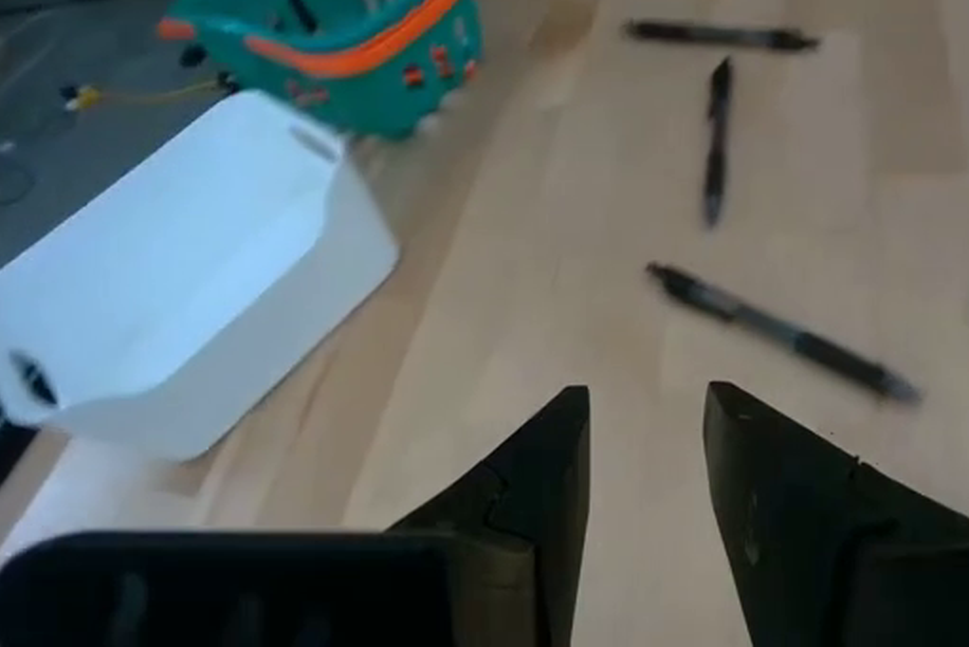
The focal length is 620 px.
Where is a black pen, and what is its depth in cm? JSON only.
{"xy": [689, 289], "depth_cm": 31.2}
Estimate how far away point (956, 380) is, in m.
0.257
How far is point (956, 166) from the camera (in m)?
0.316
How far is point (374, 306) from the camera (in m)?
0.368
